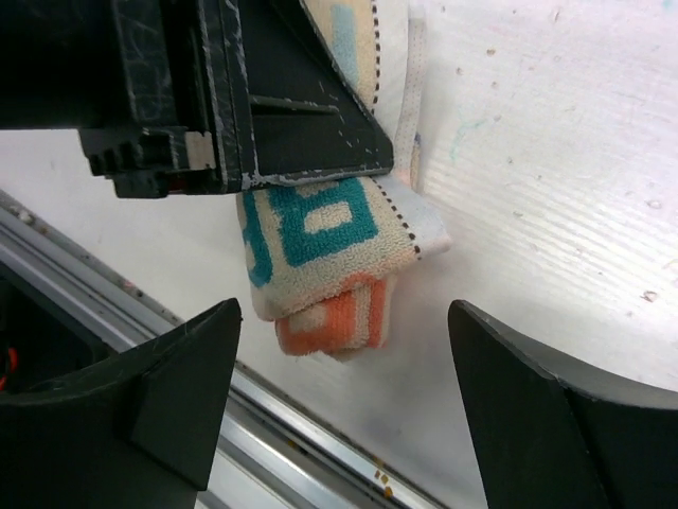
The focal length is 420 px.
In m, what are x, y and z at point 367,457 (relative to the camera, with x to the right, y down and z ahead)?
(0.009, 0.091, 0.192)

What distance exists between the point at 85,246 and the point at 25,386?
99mm

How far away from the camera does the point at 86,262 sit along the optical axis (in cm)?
26.6

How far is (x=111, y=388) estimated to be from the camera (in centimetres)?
7.2

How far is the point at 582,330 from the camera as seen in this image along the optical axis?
0.165 meters

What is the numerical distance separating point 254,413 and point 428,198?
0.138m

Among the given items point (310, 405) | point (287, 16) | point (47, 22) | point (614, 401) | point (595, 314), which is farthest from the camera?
point (310, 405)

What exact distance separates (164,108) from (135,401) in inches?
2.65

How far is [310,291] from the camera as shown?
14.2 cm

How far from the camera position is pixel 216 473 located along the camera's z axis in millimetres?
213

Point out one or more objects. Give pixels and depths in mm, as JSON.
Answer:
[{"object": "cream towel", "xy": [318, 239], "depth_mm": 144}]

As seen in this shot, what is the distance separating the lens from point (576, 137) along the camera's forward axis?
173 millimetres

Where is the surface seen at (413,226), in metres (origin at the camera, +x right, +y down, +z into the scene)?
(0.023, -0.012, 0.148)

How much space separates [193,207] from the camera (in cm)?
23.9

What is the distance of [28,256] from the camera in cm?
28.3

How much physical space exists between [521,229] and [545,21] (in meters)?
0.093

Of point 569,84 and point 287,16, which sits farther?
point 569,84
